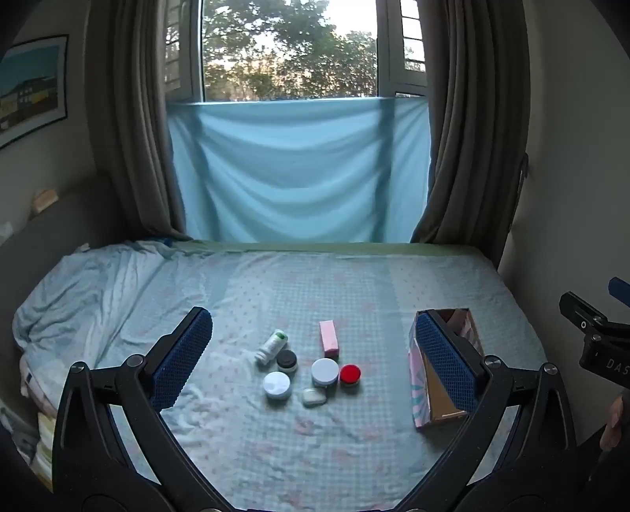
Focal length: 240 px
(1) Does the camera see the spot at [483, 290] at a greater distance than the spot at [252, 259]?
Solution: Nope.
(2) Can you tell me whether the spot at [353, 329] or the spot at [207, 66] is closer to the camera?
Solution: The spot at [353, 329].
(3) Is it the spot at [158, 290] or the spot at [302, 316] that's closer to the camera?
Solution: The spot at [302, 316].
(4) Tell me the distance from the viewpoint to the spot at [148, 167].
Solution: Approx. 933 mm.
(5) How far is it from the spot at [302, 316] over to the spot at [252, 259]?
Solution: Approx. 383 mm.
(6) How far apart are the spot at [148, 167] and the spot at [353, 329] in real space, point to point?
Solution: Approx. 1141 mm.
